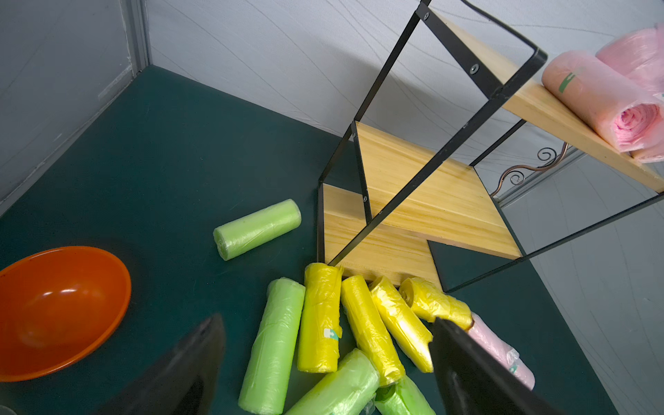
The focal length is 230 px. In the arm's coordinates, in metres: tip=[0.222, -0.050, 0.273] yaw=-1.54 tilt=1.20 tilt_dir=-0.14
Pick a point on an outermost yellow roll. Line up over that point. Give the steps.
Outermost yellow roll: at (319, 324)
Spot straight below the gripper: (244, 382)
Gap right in the image ~ 0.083 m
Gap up in the image ~ 0.060 m
Image right, in the arm's axes = (cos(yaw), sin(yaw)) = (cos(-1.54), sin(-1.54)) = (0.031, -1.000)
Image up, in the arm's axes = (-sin(yaw), cos(yaw)) = (1.000, 0.031)
Move = gap right * image right + gap up * image up = 0.083 * (0.031, -1.000) + 0.060 * (1.000, 0.031) = (0.063, -0.081) m
Goal = tip + move = (0.222, -0.050) + (0.063, -0.081) = (0.285, -0.131) m
Distance to move = sqrt(0.063**2 + (-0.081)**2) = 0.103 m
Lined up before moving (within 0.02 m)? 0.103 >= 0.02, so no
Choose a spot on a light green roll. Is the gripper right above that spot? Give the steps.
Light green roll: at (273, 349)
Spot straight below the gripper: (244, 382)
Gap right in the image ~ 0.026 m
Gap up in the image ~ 0.030 m
Image right, in the arm's axes = (cos(yaw), sin(yaw)) = (cos(-1.54), sin(-1.54)) = (0.031, -1.000)
Image up, in the arm's axes = (-sin(yaw), cos(yaw)) = (1.000, 0.031)
Move = gap right * image right + gap up * image up = 0.026 * (0.031, -1.000) + 0.030 * (1.000, 0.031) = (0.031, -0.025) m
Goal = tip + move = (0.222, -0.050) + (0.031, -0.025) = (0.253, -0.075) m
Distance to move = sqrt(0.031**2 + (-0.025)**2) = 0.040 m
Lined up (within 0.02 m)? 0.040 >= 0.02, so no
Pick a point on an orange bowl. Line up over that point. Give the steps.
Orange bowl: at (65, 290)
Spot straight below the gripper: (244, 382)
Gap right in the image ~ -0.202 m
Gap up in the image ~ 0.071 m
Image right, in the arm's axes = (cos(yaw), sin(yaw)) = (cos(-1.54), sin(-1.54)) = (0.031, -1.000)
Image up, in the arm's axes = (-sin(yaw), cos(yaw)) = (1.000, 0.031)
Move = gap right * image right + gap up * image up = -0.202 * (0.031, -1.000) + 0.071 * (1.000, 0.031) = (0.065, 0.204) m
Goal = tip + move = (0.222, -0.050) + (0.065, 0.204) = (0.287, 0.154) m
Distance to move = sqrt(0.065**2 + 0.204**2) = 0.214 m
Lined up before moving (within 0.02 m)? 0.214 >= 0.02, so no
